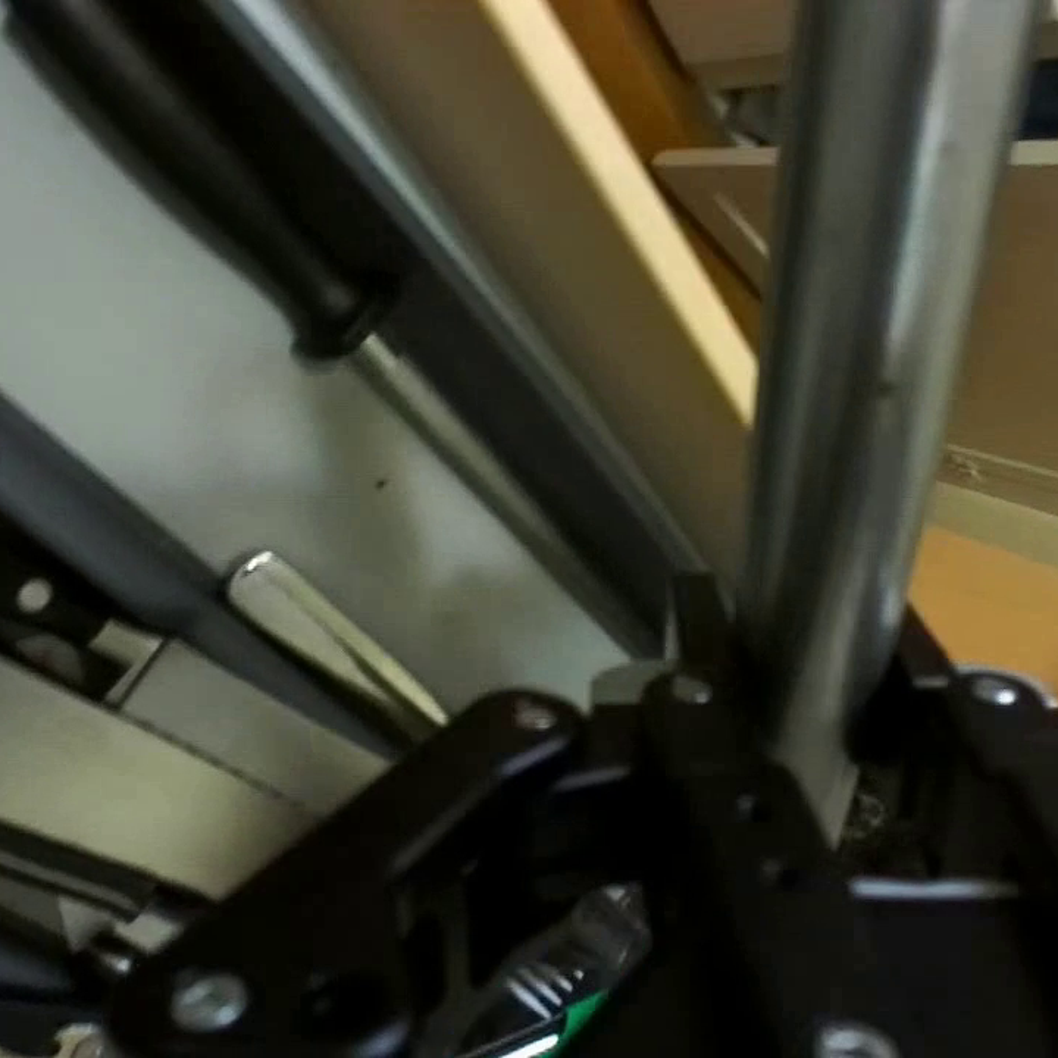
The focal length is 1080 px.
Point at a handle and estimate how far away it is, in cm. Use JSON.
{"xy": [131, 83], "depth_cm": 24.9}
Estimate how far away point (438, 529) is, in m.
0.349
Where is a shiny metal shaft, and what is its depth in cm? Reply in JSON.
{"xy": [907, 63], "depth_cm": 9.5}
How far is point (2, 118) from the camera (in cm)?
25.8
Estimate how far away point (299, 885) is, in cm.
9.4
